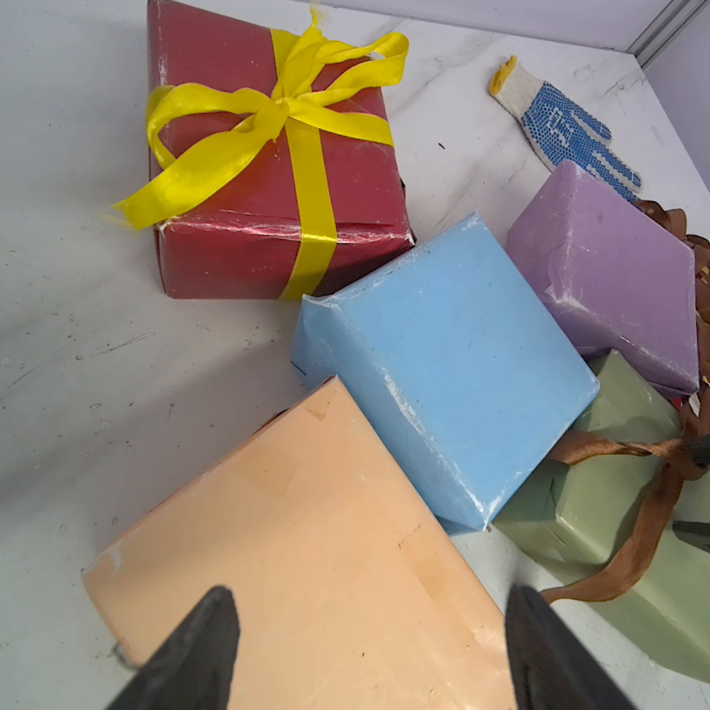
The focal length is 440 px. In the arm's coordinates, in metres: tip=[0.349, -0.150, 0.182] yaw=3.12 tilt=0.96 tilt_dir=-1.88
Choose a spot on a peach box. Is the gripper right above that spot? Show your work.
Peach box: pixel (305, 552)
Going straight down, the gripper lands at: (287, 597)
Gap right in the image ≈ 0.006 m
Gap up in the image ≈ 0.016 m
Image right, in the arm's axes = (cos(yaw), sin(yaw)) = (cos(3.12), sin(3.12)) = (-1.000, 0.022)
Image up, in the arm's axes = (-sin(yaw), cos(yaw)) = (-0.022, -1.000)
Move = gap right · image right + gap up · image up = 0.006 · (-1.000, 0.022) + 0.016 · (-0.022, -1.000) = (-0.006, -0.016) m
New position = tip + move = (0.349, -0.150) + (-0.006, -0.016) = (0.343, -0.166) m
Length of the move = √((-0.006)² + (-0.016)²) = 0.017 m
Lined up (within 0.02 m)? 0.017 < 0.02, so yes
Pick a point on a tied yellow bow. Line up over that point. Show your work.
Tied yellow bow: pixel (278, 112)
Going straight down, the gripper lands at: (287, 597)
Gap right in the image ≈ -0.031 m
Gap up in the image ≈ 0.211 m
Image right, in the arm's axes = (cos(yaw), sin(yaw)) = (cos(3.12), sin(3.12)) = (-1.000, 0.022)
Image up, in the arm's axes = (-sin(yaw), cos(yaw)) = (-0.022, -1.000)
Move = gap right · image right + gap up · image up = -0.031 · (-1.000, 0.022) + 0.211 · (-0.022, -1.000) = (0.026, -0.212) m
New position = tip + move = (0.349, -0.150) + (0.026, -0.212) = (0.375, -0.362) m
Length of the move = √(0.026² + (-0.212)²) = 0.214 m
Lined up before the move (within 0.02 m)? 0.214 ≥ 0.02, so no
